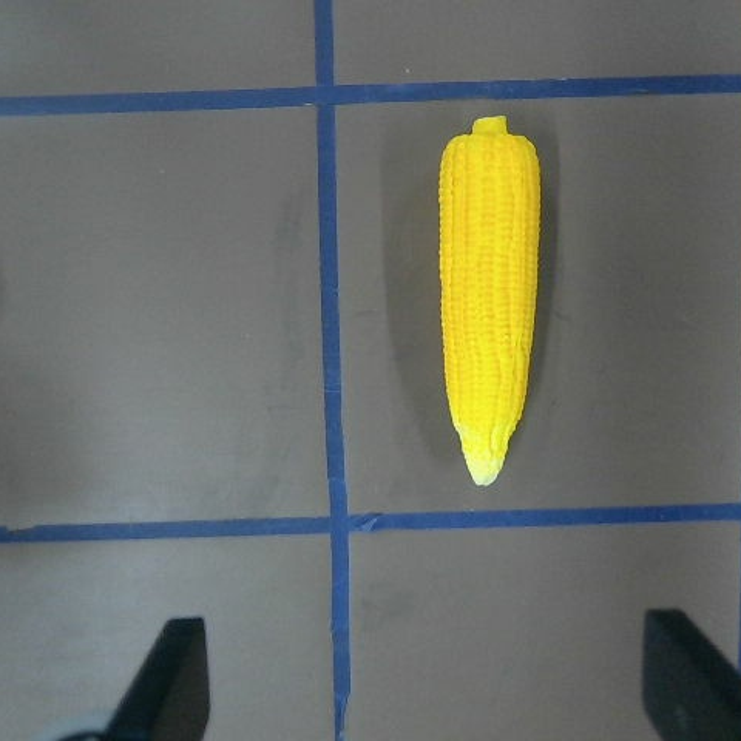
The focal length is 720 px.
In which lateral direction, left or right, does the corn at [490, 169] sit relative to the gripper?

right

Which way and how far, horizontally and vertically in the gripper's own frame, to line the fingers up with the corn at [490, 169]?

4.6 centimeters to the right, 13.7 centimeters up

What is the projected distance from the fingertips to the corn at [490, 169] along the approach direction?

20.7 centimeters

